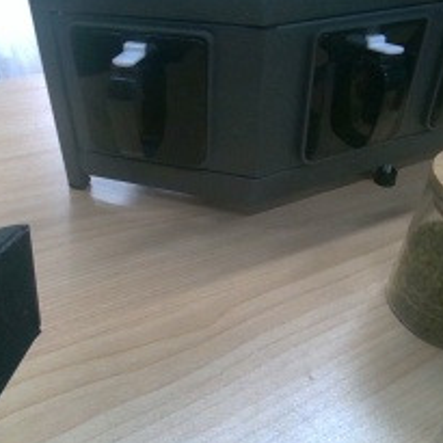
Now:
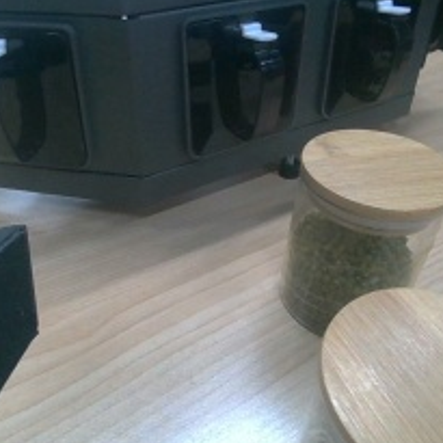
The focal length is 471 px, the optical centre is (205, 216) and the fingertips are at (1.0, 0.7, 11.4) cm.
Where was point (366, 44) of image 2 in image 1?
out of view
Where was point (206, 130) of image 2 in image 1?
[315, 136]
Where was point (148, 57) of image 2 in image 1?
[277, 65]
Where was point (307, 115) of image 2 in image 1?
[411, 125]
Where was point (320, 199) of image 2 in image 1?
out of view
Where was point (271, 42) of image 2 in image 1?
[397, 55]
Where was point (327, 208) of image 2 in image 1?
out of view
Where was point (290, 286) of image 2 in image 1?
[403, 293]
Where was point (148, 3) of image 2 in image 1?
[285, 14]
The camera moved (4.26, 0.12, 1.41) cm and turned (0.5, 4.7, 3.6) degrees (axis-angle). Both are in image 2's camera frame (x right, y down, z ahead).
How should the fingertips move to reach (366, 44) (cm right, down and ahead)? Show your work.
Match in image 1: out of view, so can't triangulate
Depth by eye ≈ 30.6 cm
Right of the camera ≈ 10.6 cm
Down from the camera ≈ -11.3 cm
Offset = (right, down, depth) - fingertips = (10.6, -11.3, 30.6) - (1.0, 0.7, 11.4) = (9.6, -12.0, 19.2) cm
If I closed now, would that point be between the fingertips? no
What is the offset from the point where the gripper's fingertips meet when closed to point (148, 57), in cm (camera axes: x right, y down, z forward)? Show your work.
Match in image 1: (277, 65)
Lens distortion: small
Without the rotation = (277, 65) rotated by (-0.5, -4.7, -3.6) degrees = (228, 68)
Disparity in x = 228 - 148 = 80 px
Pixels from centre = 228 - 205 = 23 px
Depth = (focal length · move right - pixels from centre · move ahead) / disparity = (471 · 4.26 - 23 · 1.41) / 80 = (2006.46 - 32.43) / 80 = 1974.03 / 80 = 24.7 cm
Right of the camera = (x - centre x) · depth / focal length = (148 - 205) · 24.7 / 471 = -3.0 cm
Down from the camera = (y - centre y) · depth / focal length = (57 - 216) · 24.7 / 471 = -8.3 cm
Offset = (right, down, depth) - fingertips = (-3.0, -8.3, 24.7) - (1.0, 0.7, 11.4) = (-4.0, -9.0, 13.3) cm
If I closed now, would that point be between the fingertips? no
